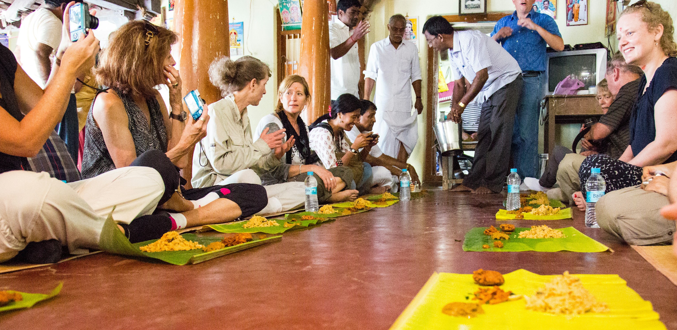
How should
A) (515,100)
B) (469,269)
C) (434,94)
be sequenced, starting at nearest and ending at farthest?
(469,269), (515,100), (434,94)

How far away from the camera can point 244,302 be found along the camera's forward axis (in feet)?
4.16

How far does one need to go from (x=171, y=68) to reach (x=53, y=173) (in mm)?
723

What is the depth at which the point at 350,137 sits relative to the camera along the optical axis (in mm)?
5380

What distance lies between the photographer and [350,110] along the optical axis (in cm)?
439

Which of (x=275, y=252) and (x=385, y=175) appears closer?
(x=275, y=252)

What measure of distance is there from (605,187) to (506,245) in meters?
0.77

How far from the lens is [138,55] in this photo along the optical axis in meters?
2.43

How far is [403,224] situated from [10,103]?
1842mm

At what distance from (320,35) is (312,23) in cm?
16

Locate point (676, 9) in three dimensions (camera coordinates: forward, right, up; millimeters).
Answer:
(3247, 2257, 1038)

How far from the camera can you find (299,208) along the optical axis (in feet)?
11.5

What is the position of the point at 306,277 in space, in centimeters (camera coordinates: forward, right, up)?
(153, -10, -33)

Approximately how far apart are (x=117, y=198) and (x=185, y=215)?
51cm

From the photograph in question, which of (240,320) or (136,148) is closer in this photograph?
(240,320)

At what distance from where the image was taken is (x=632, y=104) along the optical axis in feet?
10.6

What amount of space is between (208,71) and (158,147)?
3.96 feet

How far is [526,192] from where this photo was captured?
480 centimetres

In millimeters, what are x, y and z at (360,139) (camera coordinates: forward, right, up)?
(4343, 188, 224)

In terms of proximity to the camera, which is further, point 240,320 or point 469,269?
point 469,269

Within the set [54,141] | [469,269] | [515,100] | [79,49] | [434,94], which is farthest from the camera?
[434,94]

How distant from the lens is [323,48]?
588cm

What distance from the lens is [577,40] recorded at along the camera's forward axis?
660 cm
